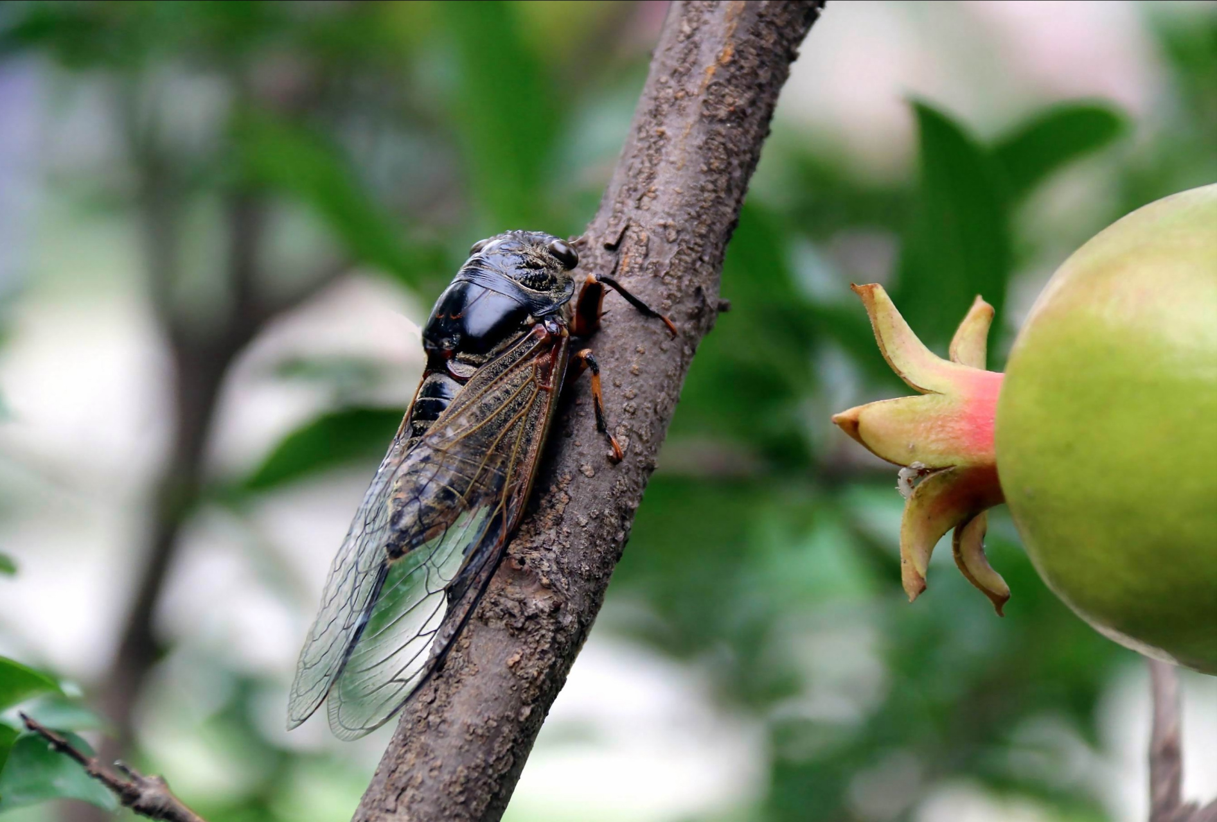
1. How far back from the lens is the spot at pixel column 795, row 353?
roughly 21.7 cm
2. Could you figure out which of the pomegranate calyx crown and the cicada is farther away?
the cicada
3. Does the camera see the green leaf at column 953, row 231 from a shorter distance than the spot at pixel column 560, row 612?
no
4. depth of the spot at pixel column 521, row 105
roughly 22.2 cm
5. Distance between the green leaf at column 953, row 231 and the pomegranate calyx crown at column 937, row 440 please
roughly 6.3 cm
